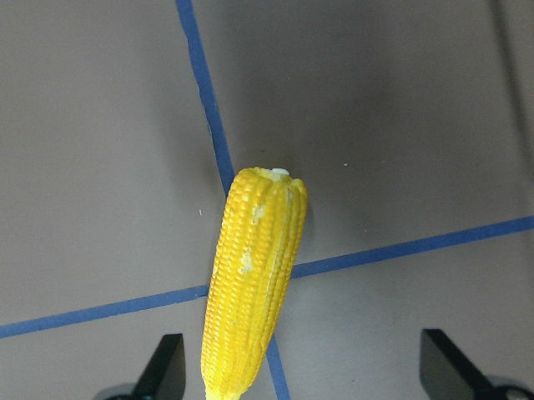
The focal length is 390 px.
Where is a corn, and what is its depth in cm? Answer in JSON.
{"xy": [265, 207], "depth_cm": 22.6}
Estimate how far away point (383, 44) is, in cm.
25.1
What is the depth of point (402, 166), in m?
0.27
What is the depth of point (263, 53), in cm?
25.2
